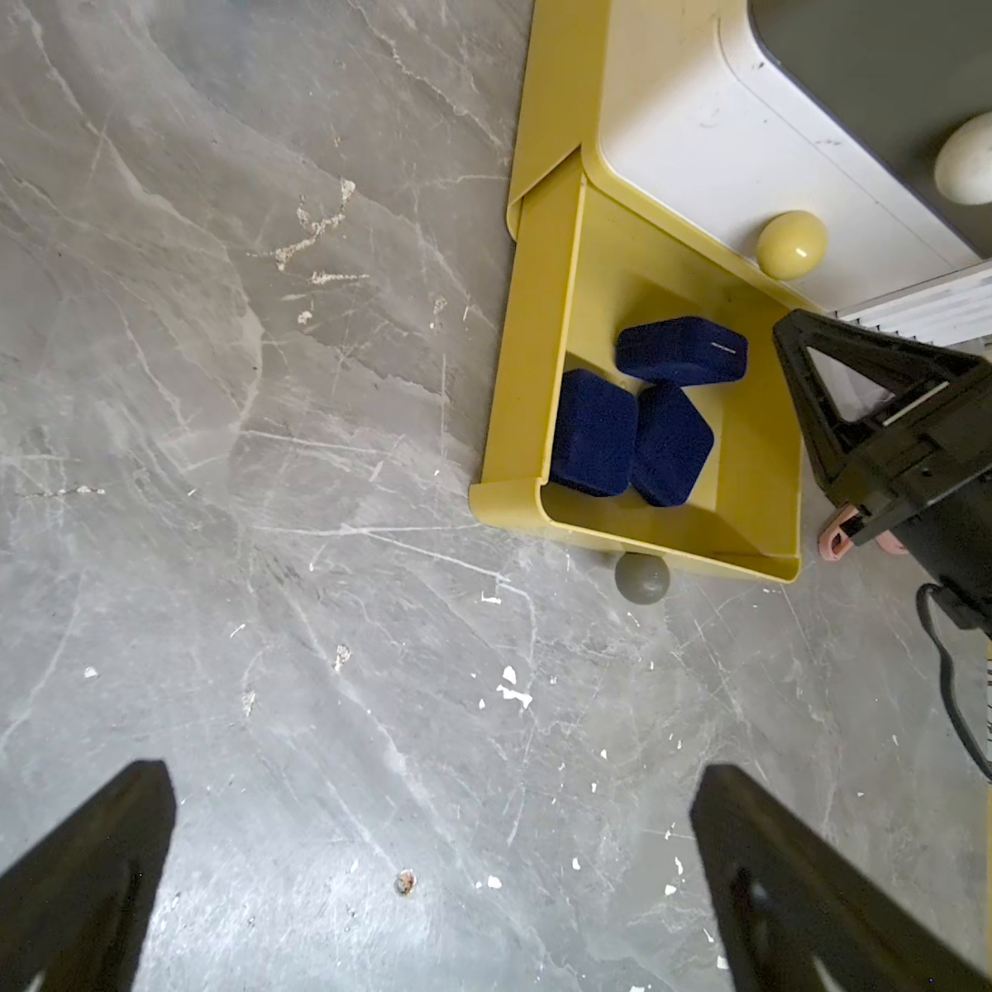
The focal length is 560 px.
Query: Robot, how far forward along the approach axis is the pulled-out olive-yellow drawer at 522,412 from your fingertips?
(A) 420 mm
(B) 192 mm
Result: (B) 192 mm
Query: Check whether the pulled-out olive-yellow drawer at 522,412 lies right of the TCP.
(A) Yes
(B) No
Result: (A) Yes
